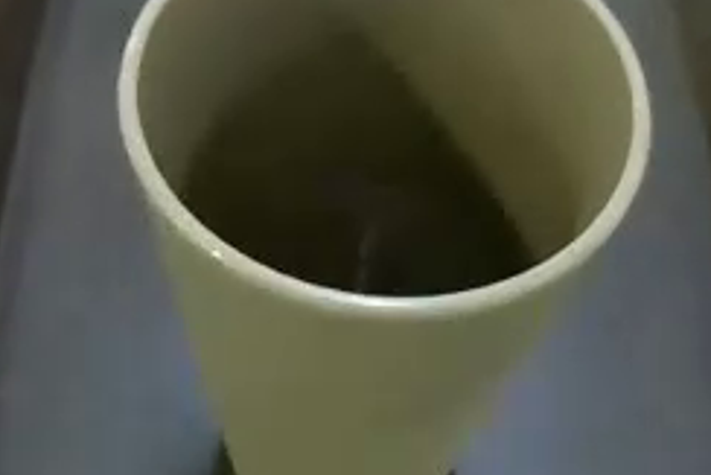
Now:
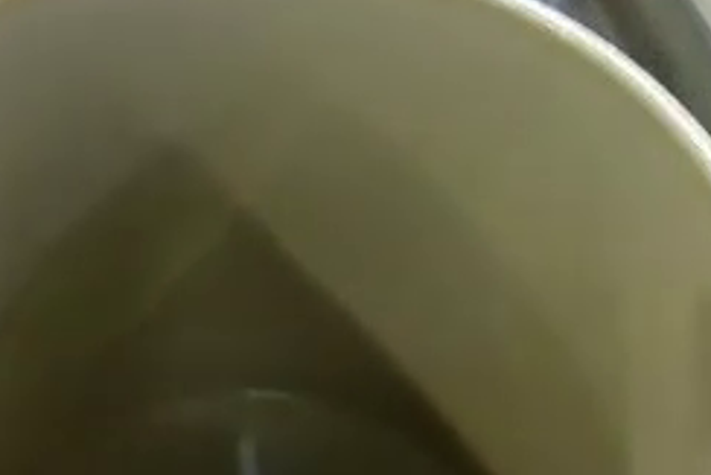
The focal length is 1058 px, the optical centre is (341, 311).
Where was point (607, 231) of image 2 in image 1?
[507, 60]
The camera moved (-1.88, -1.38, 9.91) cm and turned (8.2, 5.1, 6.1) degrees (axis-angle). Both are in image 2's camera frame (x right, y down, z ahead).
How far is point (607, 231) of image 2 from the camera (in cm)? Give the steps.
Match in image 1: (507, 60)
Lens distortion: too large to triangulate
Depth ≈ 11.4 cm
